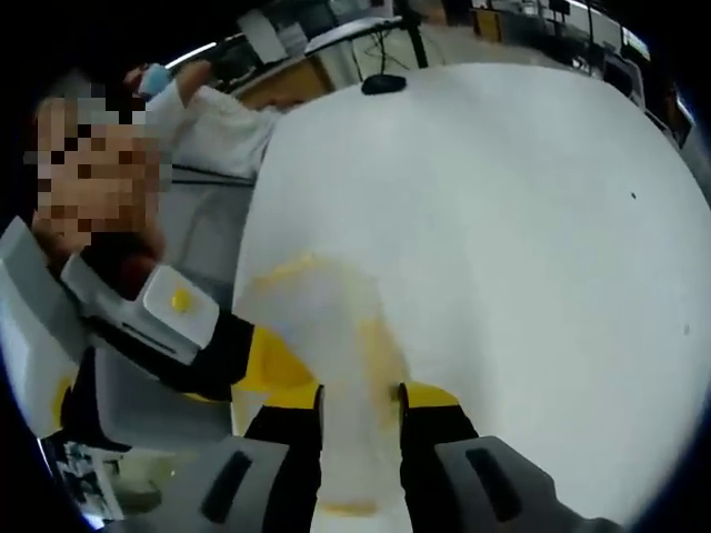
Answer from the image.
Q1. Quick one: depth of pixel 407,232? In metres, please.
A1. 0.23

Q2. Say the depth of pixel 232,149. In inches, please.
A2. 22

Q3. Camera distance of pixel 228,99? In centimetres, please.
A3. 53

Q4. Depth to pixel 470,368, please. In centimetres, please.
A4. 16

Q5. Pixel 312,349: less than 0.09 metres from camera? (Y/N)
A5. N

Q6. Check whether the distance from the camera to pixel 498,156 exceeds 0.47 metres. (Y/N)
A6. N

